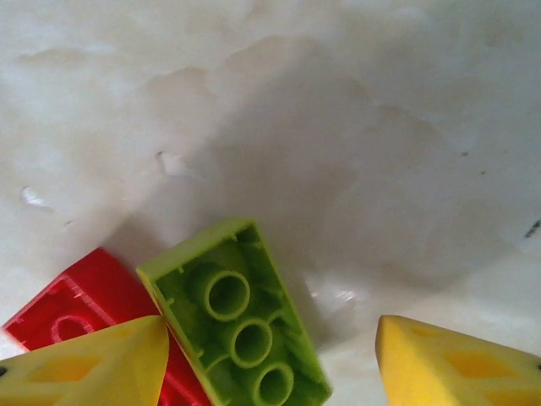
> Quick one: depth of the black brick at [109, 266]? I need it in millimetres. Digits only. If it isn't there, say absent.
absent
> distance the point at [366, 304] and the point at [492, 175]
I need it in millimetres. Digits only.
57
> The lime brick at [242, 321] to the point at [335, 183], how far? I need it in millimetres. Digits only. If it isn't there, say absent.
50
